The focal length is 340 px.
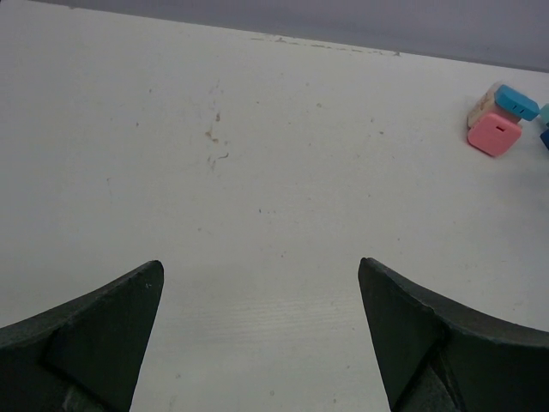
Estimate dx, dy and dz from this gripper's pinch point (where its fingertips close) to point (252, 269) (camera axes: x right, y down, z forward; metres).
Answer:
(-0.023, 0.045, 0.231)

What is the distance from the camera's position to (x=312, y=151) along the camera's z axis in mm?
478

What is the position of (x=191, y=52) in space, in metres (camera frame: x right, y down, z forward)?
(-0.137, -0.242, 0.516)

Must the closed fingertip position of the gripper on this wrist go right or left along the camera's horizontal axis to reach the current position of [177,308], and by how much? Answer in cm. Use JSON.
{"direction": "left", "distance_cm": 9.8}

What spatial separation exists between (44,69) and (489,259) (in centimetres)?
65.9

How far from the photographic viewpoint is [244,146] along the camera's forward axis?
0.455 metres

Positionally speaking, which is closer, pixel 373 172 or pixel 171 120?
pixel 171 120

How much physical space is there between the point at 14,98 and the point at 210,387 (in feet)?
1.370

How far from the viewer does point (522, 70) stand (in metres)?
0.710

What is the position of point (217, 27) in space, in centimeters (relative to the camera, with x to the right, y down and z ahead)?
(-10.5, -30.3, 55.6)

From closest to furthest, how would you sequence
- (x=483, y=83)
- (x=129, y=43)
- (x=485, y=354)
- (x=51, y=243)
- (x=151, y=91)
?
(x=485, y=354) < (x=51, y=243) < (x=151, y=91) < (x=129, y=43) < (x=483, y=83)

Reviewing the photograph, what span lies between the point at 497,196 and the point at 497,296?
0.547 ft

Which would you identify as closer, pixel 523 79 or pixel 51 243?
pixel 51 243

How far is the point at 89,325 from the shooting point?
9.0 centimetres

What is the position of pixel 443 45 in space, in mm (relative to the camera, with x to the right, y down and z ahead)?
(332, -332, 675)

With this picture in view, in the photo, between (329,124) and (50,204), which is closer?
(50,204)

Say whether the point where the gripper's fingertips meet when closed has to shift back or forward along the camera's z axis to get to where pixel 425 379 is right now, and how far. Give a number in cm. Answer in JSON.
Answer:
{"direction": "back", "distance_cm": 6.3}

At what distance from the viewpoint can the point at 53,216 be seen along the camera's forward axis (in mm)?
357

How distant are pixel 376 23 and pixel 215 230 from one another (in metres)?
0.503

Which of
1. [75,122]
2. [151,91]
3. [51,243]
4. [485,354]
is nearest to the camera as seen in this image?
[485,354]

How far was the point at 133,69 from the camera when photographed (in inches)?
18.72

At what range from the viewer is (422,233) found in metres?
0.455

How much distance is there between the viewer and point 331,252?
411mm

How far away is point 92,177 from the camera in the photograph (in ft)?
1.270

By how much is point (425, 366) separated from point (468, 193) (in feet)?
1.635

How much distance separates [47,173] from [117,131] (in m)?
0.094

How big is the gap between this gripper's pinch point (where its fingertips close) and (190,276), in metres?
0.235
